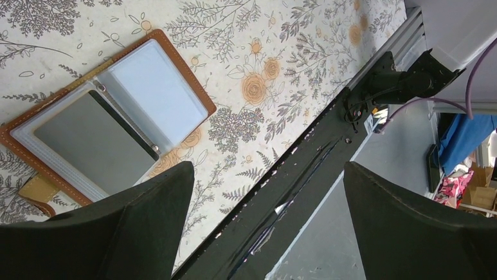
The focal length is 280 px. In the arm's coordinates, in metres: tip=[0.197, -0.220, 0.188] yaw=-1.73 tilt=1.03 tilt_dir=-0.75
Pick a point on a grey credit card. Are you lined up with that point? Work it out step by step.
Grey credit card: at (87, 133)
Where the gripper would land if lowered straight down: (156, 137)
Gap right in the picture ≈ -0.058 m
Gap up in the picture ≈ 0.008 m
Picture right, in the arm's axes = (cos(yaw), sin(yaw)) = (cos(-1.73), sin(-1.73)) = (-0.159, -0.987)
Picture up, in the arm's axes = (-sin(yaw), cos(yaw)) = (0.987, -0.159)
Move = gap right · picture right + gap up · picture up = -0.058 · (-0.159, -0.987) + 0.008 · (0.987, -0.159) = (0.017, 0.056) m
Goal = tip + move = (0.197, -0.220) + (0.017, 0.056) = (0.214, -0.164) m
Distance to move = √(0.017² + 0.056²) = 0.059 m
Lined up (within 0.02 m)? 0.059 ≥ 0.02, so no
